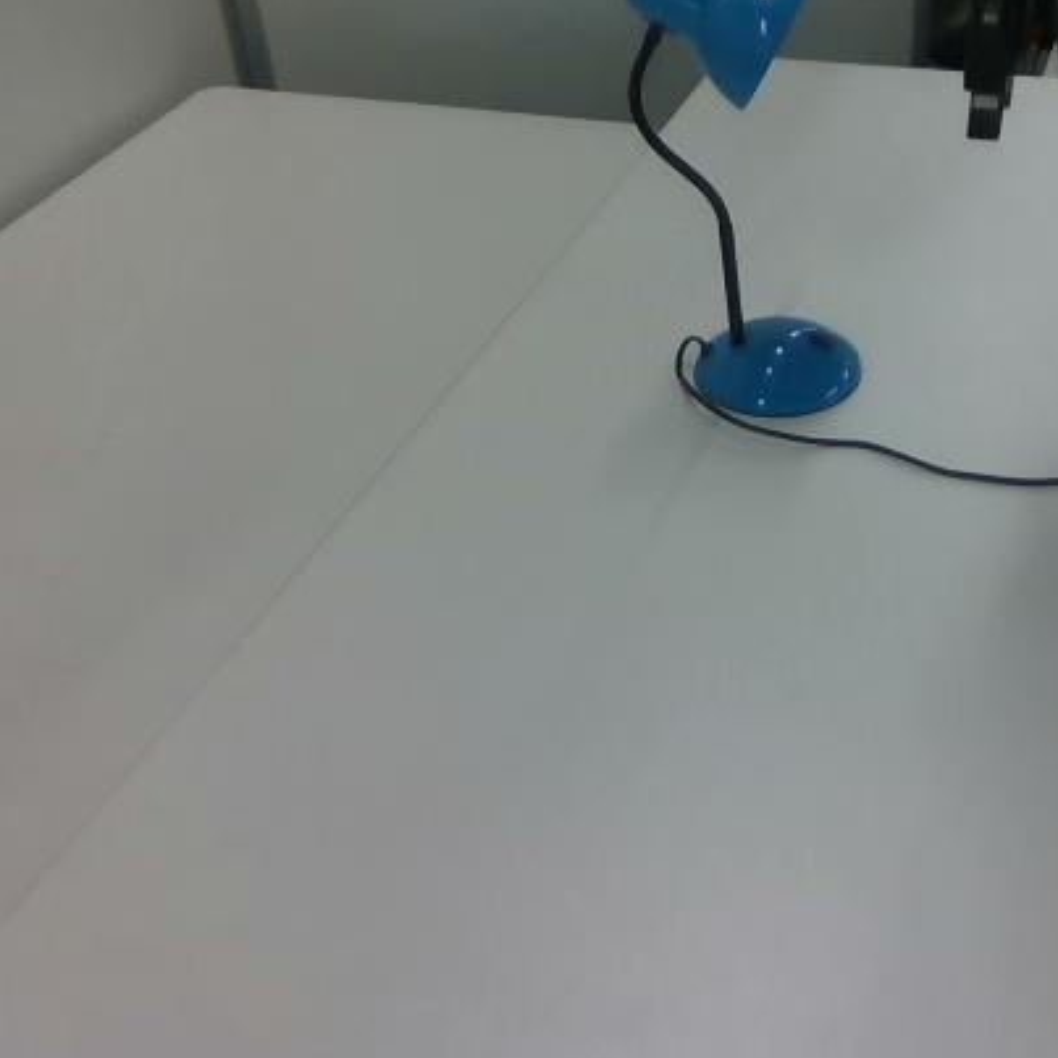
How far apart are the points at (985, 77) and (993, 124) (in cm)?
4.3
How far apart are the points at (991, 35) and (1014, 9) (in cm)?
4.5
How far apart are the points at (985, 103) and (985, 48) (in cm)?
5.6
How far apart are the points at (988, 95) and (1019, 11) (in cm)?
5.6
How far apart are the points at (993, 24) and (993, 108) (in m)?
0.078
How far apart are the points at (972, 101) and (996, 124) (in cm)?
2.3
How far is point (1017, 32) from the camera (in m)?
1.021
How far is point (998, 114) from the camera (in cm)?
105.7
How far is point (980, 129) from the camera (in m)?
1.061
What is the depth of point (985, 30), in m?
0.984
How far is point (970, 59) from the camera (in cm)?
100.5
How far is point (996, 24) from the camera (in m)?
0.981
